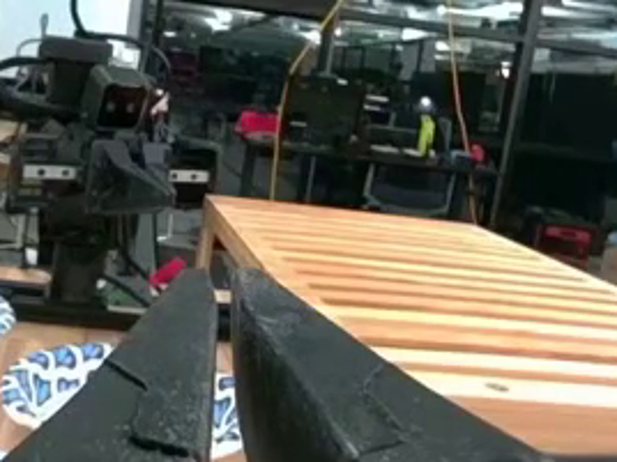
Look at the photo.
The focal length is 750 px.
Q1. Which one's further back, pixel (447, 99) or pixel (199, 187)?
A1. pixel (447, 99)

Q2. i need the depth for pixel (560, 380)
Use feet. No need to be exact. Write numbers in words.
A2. one foot

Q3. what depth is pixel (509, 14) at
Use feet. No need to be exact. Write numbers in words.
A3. sixteen feet

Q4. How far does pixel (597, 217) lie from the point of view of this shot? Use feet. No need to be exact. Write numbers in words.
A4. seventeen feet

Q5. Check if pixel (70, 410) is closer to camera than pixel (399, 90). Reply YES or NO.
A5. YES

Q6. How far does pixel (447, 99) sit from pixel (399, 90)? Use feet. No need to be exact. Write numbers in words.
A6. one foot

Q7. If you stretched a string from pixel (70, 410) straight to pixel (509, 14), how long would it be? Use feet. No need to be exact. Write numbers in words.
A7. seventeen feet

